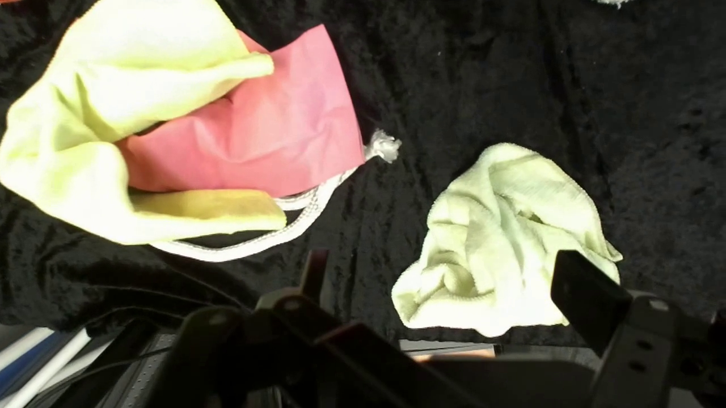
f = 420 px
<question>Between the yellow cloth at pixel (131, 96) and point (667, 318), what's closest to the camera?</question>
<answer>Point (667, 318)</answer>
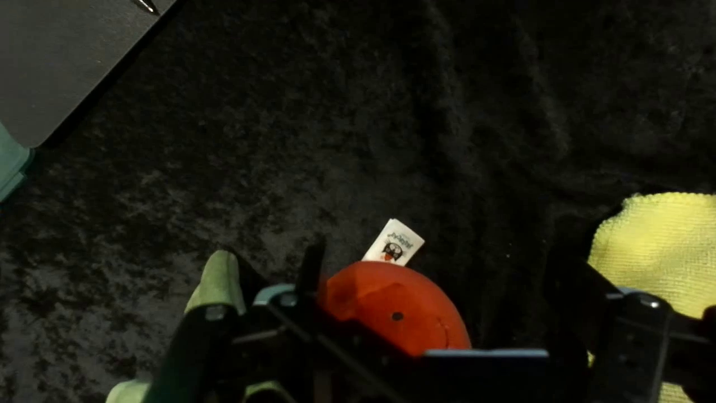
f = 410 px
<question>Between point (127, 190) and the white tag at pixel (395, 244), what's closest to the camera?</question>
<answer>The white tag at pixel (395, 244)</answer>
